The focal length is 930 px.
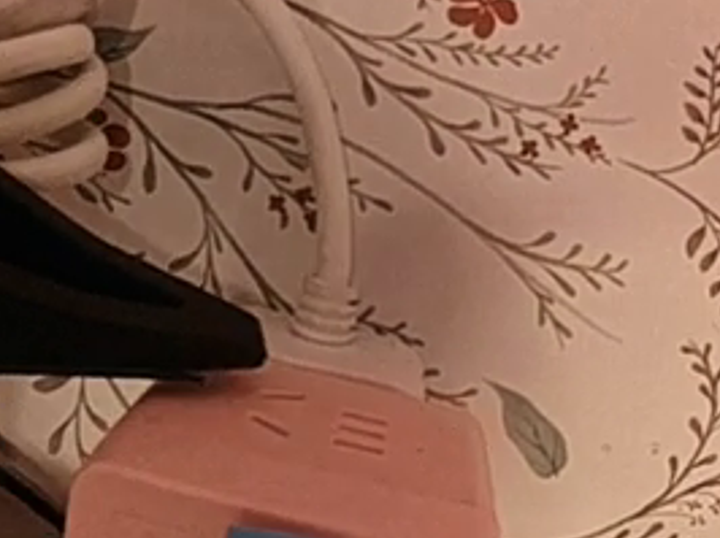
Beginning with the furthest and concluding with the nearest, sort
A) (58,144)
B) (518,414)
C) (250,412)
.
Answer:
(518,414)
(58,144)
(250,412)

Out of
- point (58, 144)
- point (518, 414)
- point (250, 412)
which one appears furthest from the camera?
point (518, 414)

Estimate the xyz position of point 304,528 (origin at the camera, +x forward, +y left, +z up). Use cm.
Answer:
(11.3, 0.7, -3.3)

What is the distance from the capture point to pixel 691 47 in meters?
0.19

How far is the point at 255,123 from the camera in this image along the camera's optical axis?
0.641 ft

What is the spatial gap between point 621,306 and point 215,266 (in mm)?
90

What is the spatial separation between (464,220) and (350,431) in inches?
2.73

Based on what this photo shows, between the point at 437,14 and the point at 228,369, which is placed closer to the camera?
the point at 228,369

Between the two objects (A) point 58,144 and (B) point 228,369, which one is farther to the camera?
(A) point 58,144

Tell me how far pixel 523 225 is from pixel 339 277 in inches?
1.61

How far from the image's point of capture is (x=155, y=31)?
0.19 m

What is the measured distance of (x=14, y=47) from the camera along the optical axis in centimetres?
16.3

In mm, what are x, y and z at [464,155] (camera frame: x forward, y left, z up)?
(194, -22, 24)

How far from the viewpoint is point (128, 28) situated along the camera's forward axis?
193 millimetres

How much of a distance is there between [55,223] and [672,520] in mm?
153

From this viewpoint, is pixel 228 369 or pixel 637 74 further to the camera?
pixel 637 74

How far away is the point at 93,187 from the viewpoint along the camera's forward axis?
0.20m

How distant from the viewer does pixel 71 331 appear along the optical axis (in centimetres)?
12.8

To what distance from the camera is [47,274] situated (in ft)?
0.50

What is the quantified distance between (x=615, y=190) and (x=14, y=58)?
125mm

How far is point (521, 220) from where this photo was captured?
19.6 centimetres

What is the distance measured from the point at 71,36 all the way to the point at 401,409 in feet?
0.31

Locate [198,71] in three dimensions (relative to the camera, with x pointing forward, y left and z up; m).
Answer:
(0.194, 0.034, 0.043)
